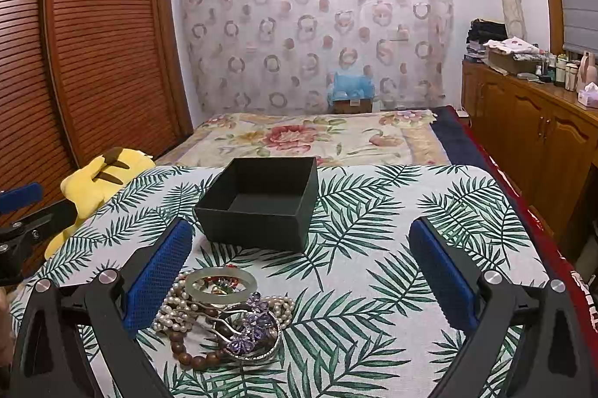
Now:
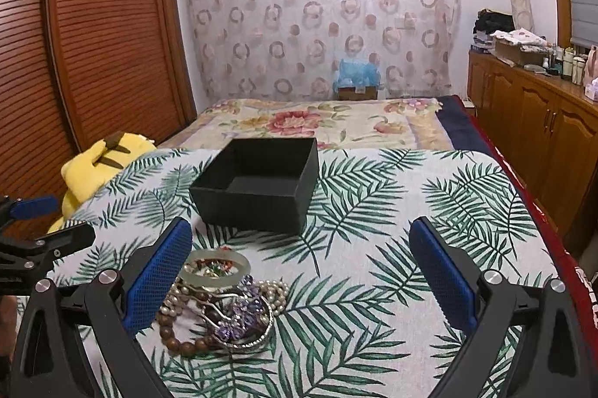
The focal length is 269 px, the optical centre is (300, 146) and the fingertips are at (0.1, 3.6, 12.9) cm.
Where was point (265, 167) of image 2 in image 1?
[266, 186]
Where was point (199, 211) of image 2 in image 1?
[203, 230]
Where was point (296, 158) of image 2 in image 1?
[297, 178]
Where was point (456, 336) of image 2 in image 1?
[453, 343]
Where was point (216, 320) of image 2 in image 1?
[227, 335]
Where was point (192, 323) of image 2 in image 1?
[203, 338]
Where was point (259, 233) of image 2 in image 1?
[262, 251]
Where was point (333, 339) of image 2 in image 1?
[338, 349]
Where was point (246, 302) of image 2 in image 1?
[255, 317]
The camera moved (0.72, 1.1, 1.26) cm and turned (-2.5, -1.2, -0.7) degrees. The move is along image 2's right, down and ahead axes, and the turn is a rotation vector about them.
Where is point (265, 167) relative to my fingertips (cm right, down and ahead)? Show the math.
Match in image 1: (266, 186)
Lens distortion: small
Without the rotation = (266, 186) rotated by (2.5, 1.2, 0.7) degrees = (271, 174)
Shift in y = 174 - 167 = 7 px, too small to triangulate
Depth ≈ 39.0 cm
Right of the camera = (x - centre x) × depth / focal length = (265 - 300) × 39.0 / 269 = -5.1 cm
Down from the camera = (y - centre y) × depth / focal length = (167 - 146) × 39.0 / 269 = 3.0 cm
From the fingertips = (right, down, depth) - fingertips = (-5.1, 3.0, 39.0) - (0.1, 3.6, 12.9) = (-5.2, -0.6, 26.1) cm
Would closing now pinch that exact spot? no
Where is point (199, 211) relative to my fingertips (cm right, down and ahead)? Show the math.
Match in image 1: (203, 230)
Lens distortion: too large to triangulate
Depth ≈ 30.2 cm
Right of the camera ≈ -12.2 cm
Down from the camera ≈ 8.0 cm
From the fingertips = (right, down, depth) - fingertips = (-12.2, 8.0, 30.2) - (0.1, 3.6, 12.9) = (-12.3, 4.4, 17.3) cm
Would closing now pinch that exact spot? no
